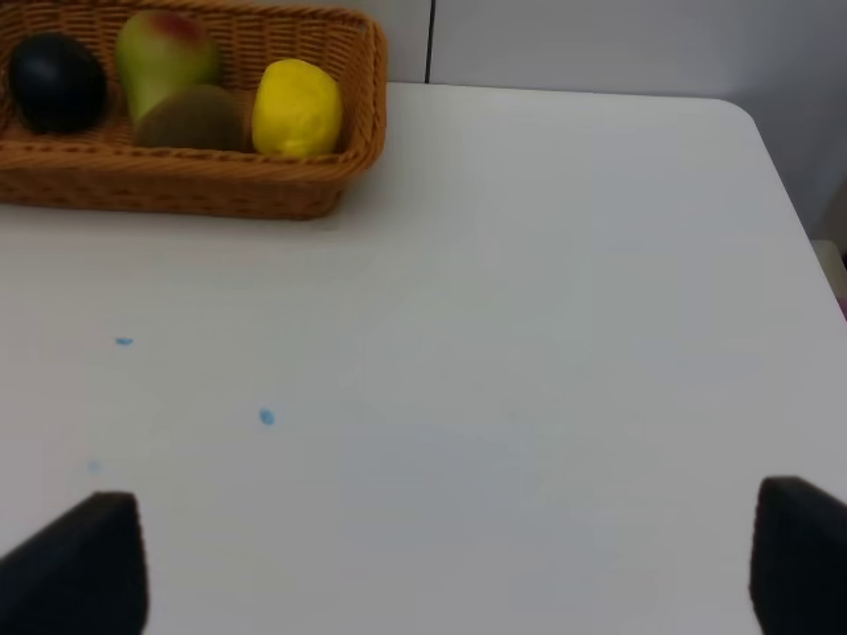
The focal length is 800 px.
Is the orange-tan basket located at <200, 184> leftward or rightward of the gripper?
left
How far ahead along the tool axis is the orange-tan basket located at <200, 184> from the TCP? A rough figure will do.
approximately 40 cm
